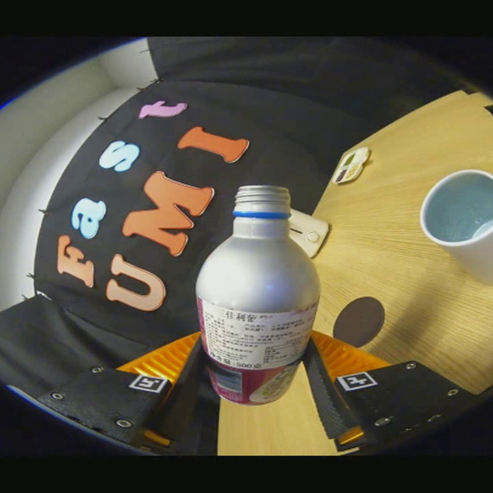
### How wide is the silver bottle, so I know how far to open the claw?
Around 6.0 cm.

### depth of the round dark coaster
Around 31.4 cm.

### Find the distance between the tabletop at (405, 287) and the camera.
Around 25.6 cm.

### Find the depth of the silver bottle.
Around 9.3 cm.

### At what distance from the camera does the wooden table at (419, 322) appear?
Around 20.9 cm.

